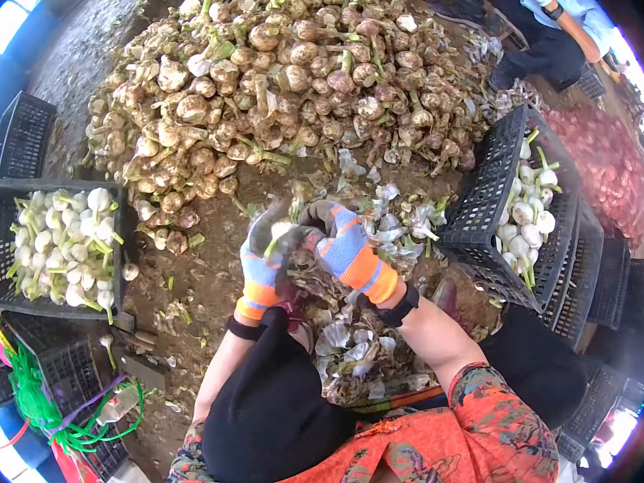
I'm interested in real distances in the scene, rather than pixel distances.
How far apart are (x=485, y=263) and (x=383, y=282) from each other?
33.1 centimetres

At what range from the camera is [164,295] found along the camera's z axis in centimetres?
53.6

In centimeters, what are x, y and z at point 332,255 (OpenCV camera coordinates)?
(1.3, 1.7, 29.7)

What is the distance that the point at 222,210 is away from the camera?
0.554 metres

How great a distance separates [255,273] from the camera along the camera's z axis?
33.2 cm

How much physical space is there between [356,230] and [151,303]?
577 mm

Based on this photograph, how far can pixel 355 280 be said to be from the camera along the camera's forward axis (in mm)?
301

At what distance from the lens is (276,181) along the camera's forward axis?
1.884ft

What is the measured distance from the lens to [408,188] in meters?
0.595

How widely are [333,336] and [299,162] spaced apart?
16.12 inches

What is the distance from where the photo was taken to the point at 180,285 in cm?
53.9

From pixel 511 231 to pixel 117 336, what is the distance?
1143 millimetres

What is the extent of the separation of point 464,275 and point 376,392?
0.387 m

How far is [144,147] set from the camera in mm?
379

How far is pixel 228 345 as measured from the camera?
32.5 centimetres

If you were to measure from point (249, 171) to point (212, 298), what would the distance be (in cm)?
32.4

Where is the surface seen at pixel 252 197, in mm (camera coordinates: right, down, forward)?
(-163, -105, 566)

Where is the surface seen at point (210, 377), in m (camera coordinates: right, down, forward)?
(-0.165, 0.210, 0.308)
